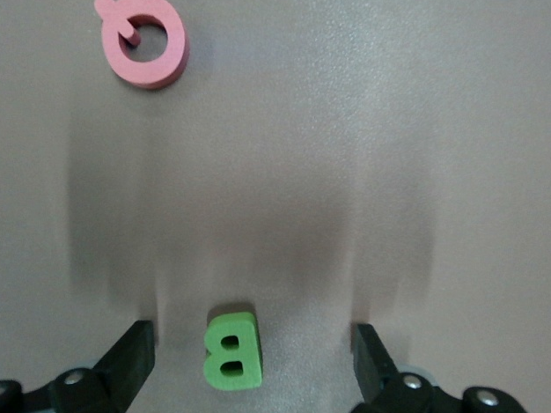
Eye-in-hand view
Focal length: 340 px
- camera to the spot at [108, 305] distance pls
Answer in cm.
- The z-distance from the camera to the spot at [108, 305] is 15.0 cm.
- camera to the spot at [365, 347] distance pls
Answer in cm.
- The z-distance from the camera to the spot at [365, 347] is 13.0 cm.
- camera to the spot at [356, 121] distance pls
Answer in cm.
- The z-distance from the camera to the spot at [356, 121] is 13.8 cm.
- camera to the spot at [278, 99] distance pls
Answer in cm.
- The z-distance from the camera to the spot at [278, 99] is 13.8 cm.
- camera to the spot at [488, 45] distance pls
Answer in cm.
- The z-distance from the camera to the spot at [488, 45] is 13.3 cm.
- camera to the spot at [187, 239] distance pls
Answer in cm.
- The z-distance from the camera to the spot at [187, 239] is 14.5 cm.
